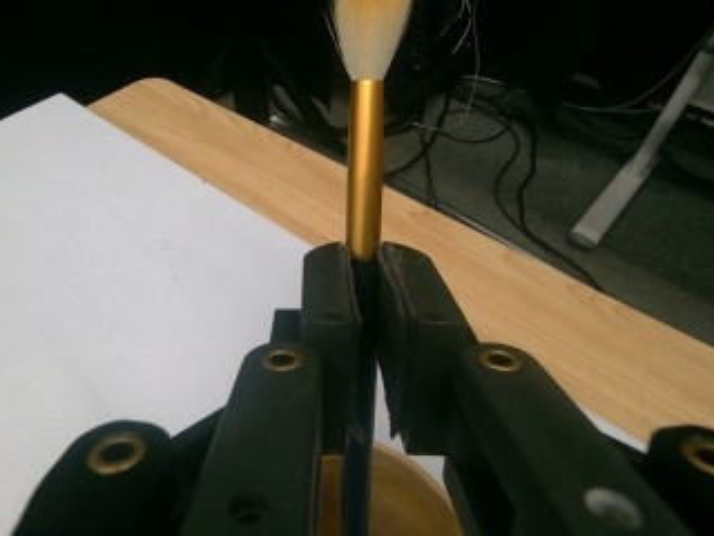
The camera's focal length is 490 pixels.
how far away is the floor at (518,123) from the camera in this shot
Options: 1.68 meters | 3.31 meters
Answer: 1.68 meters
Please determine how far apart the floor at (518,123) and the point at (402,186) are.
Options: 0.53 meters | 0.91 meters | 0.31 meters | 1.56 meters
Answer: 0.53 meters
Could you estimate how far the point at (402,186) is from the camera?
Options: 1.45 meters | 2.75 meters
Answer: 1.45 meters
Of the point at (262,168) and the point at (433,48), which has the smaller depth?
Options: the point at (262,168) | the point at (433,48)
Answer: the point at (262,168)
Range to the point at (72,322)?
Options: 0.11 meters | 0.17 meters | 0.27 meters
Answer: 0.27 meters
